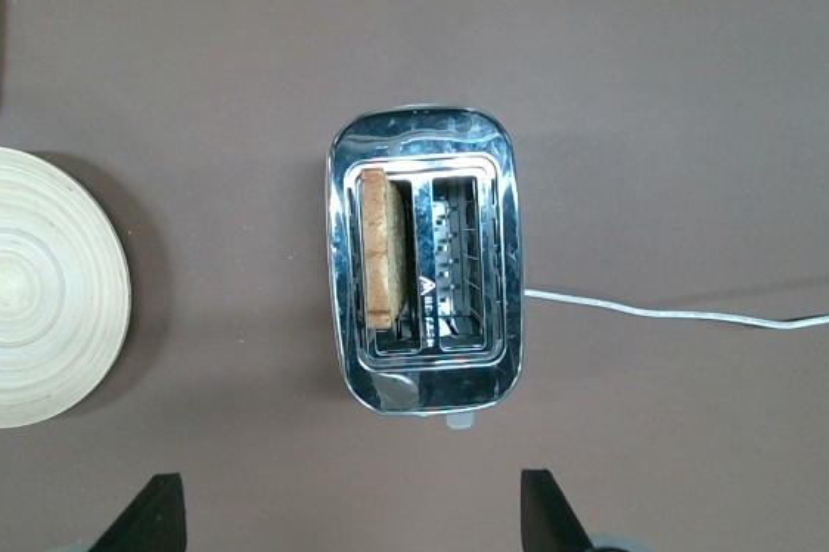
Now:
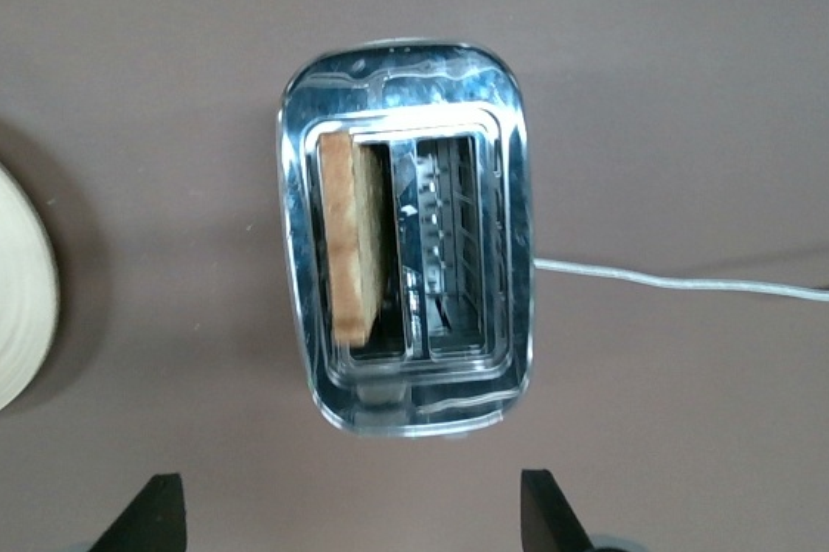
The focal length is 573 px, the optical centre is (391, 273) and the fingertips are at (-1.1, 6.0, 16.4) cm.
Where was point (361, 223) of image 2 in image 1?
[389, 238]
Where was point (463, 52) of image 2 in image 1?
[469, 114]
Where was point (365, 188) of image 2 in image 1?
[392, 214]
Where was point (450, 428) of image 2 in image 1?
[456, 409]
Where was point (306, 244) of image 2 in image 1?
[345, 255]
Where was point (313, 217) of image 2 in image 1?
[351, 235]
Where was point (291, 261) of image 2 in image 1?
[332, 269]
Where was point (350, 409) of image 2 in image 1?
[375, 391]
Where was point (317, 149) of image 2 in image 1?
[358, 182]
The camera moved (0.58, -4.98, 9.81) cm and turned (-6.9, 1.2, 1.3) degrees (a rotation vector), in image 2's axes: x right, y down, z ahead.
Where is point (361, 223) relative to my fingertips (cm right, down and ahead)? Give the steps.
In image 1: (389, 238)
Lens distortion: small
Without the rotation = (389, 238) rotated by (6.9, -1.2, -1.3) degrees = (375, 168)
Parallax in y = 168 - 223 = -55 px
Pixels from centre = 168 - 273 = -105 px
Depth = (focal length · move down - pixels from centre · move ahead) / parallax = (573 · (-4.98) - (-105) · 9.81) / (-55) = (-2853.54 - (-1030.05)) / (-55) = -1823.49 / (-55) = 33.2 cm
Right of the camera = (x - centre x) · depth / focal length = (361 - 391) · 33.2 / 573 = -1.7 cm
Down from the camera = (y - centre y) · depth / focal length = (223 - 273) · 33.2 / 573 = -2.9 cm
Offset = (right, down, depth) - fingertips = (-1.7, -2.9, 33.2) - (-1.1, 6.0, 16.4) = (-0.6, -8.9, 16.8) cm
Between the fingers? no
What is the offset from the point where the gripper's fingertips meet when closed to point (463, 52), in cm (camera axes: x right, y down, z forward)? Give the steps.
In image 1: (469, 114)
Lens distortion: small
Without the rotation = (469, 114) rotated by (6.9, -1.2, -1.3) degrees = (455, 36)
Parallax in y = 36 - 52 = -16 px
Pixels from centre = 36 - 273 = -237 px
Depth = (focal length · move down - pixels from centre · move ahead) / parallax = (573 · (-4.98) - (-237) · 9.81) / (-16) = (-2853.54 - (-2324.97)) / (-16) = -528.57 / (-16) = 33.0 cm
Right of the camera = (x - centre x) · depth / focal length = (463 - 391) · 33.0 / 573 = 4.1 cm
Down from the camera = (y - centre y) · depth / focal length = (52 - 273) · 33.0 / 573 = -12.7 cm
Offset = (right, down, depth) - fingertips = (4.1, -12.7, 33.0) - (-1.1, 6.0, 16.4) = (5.2, -18.7, 16.6) cm
Between the fingers? no
